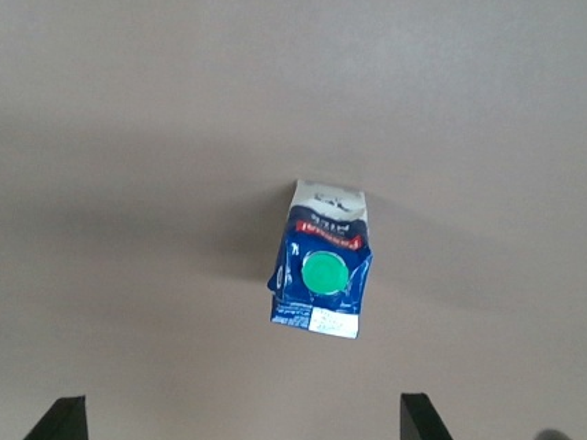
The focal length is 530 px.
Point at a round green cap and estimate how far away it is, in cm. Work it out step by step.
Location: (325, 270)
Edges: (302, 272), (347, 272)
Span in the image = 347 - 302 = 45 px
Physical span ≈ 3.4 cm
Distance = focal length · physical span / span in the image = 530 · 3.4 / 45 = 40.0 cm
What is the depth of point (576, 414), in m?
0.64
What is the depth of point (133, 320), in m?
0.64
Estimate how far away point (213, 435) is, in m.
0.67
